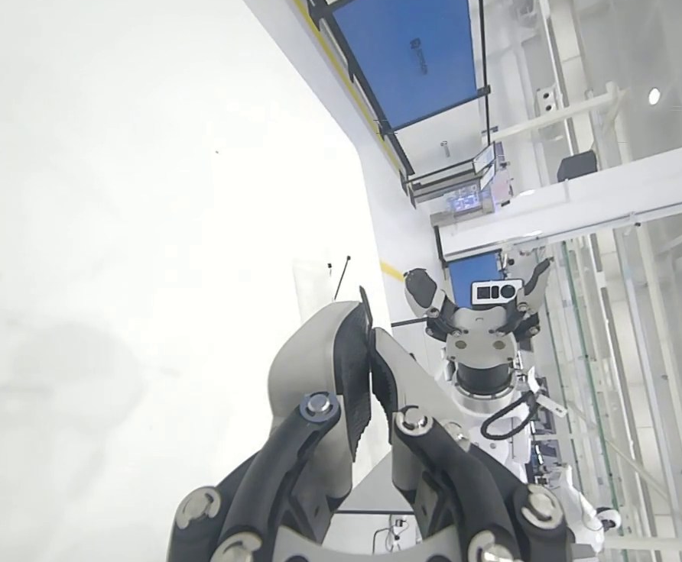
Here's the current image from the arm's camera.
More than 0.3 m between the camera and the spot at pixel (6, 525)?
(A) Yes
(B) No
(B) No
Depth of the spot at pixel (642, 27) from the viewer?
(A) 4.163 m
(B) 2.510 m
(A) 4.163 m
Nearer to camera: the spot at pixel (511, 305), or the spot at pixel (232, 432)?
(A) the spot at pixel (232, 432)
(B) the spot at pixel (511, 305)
(A) the spot at pixel (232, 432)
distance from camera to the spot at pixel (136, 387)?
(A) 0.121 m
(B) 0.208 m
(B) 0.208 m
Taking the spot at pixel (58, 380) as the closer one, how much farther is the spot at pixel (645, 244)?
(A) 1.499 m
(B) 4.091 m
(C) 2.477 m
(B) 4.091 m
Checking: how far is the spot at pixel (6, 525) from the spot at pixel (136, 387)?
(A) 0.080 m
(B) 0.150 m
(A) 0.080 m
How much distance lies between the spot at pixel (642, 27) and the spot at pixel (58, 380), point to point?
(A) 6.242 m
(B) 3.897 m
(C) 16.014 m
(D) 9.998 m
(A) 6.242 m
